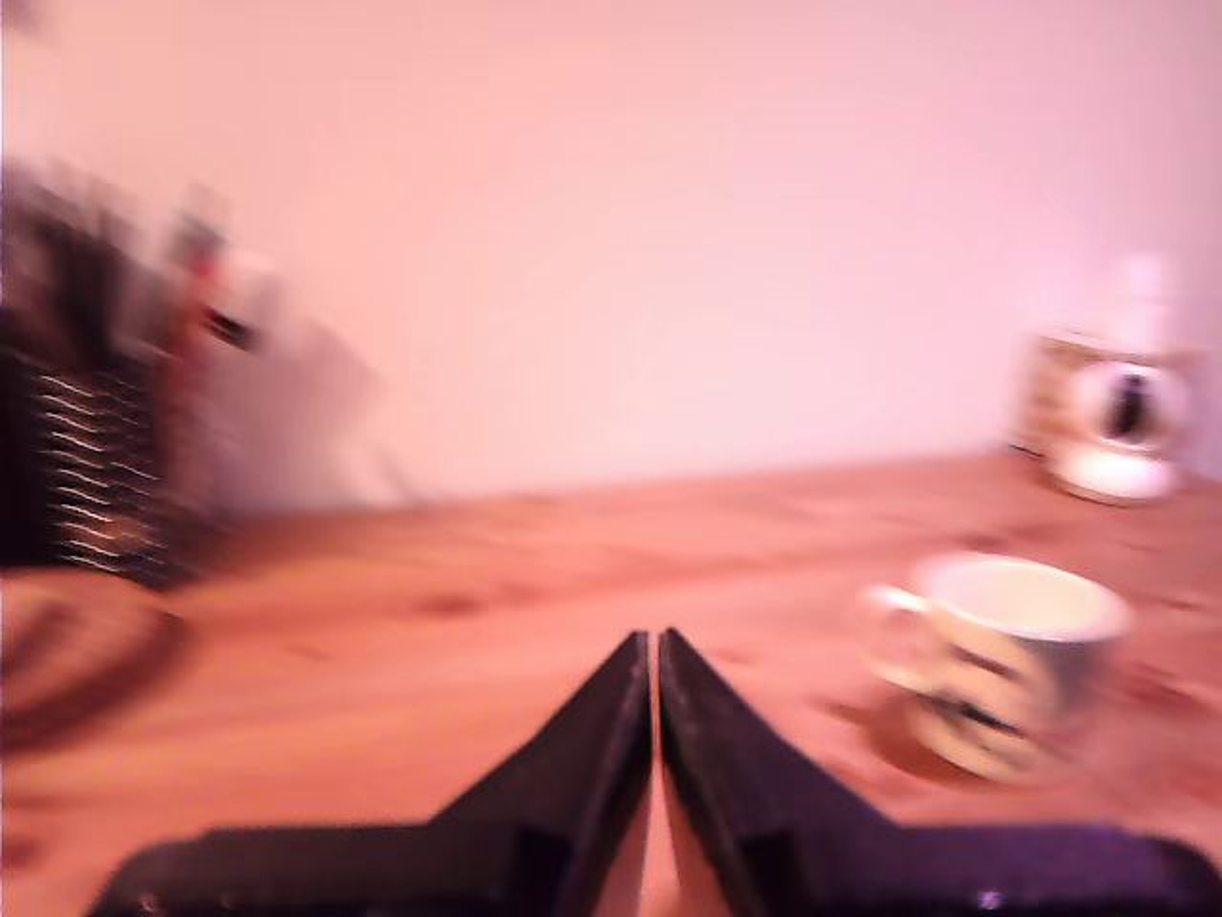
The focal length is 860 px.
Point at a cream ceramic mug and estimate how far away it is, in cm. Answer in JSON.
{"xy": [1024, 631], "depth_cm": 37.8}
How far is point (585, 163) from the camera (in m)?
0.694
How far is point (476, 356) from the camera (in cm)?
73.4
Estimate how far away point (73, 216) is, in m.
0.567
